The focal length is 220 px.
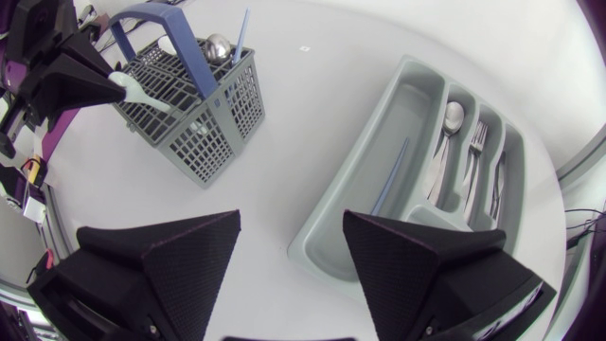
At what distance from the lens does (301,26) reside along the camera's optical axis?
0.455m

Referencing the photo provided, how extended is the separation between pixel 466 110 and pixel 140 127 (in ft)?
1.516

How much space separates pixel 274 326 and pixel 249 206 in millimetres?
149

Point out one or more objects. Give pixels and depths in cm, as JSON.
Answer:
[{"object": "basket", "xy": [194, 119], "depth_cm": 18.8}, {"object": "white utensil handle", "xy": [142, 93], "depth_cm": 14.6}, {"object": "blue stick", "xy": [240, 38], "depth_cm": 18.8}, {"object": "spoon", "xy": [453, 116], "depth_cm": 27.9}]

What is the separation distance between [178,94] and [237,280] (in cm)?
21.5

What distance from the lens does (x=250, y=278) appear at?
216mm

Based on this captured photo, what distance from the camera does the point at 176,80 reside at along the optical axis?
20.7 centimetres

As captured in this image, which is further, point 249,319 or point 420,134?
point 420,134

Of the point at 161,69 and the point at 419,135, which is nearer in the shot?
the point at 161,69

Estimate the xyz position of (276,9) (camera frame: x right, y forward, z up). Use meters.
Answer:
(-0.051, 0.518, 0.437)

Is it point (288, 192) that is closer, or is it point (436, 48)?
point (288, 192)

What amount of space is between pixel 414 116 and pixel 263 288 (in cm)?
33.0

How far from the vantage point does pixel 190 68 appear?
15.4 cm

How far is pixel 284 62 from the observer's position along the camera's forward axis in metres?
0.384

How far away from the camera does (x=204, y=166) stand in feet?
0.779

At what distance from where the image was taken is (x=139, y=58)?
0.810ft

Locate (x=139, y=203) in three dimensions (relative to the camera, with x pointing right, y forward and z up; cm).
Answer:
(-23.7, 26.4, -6.7)

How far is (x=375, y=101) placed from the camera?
0.326 metres
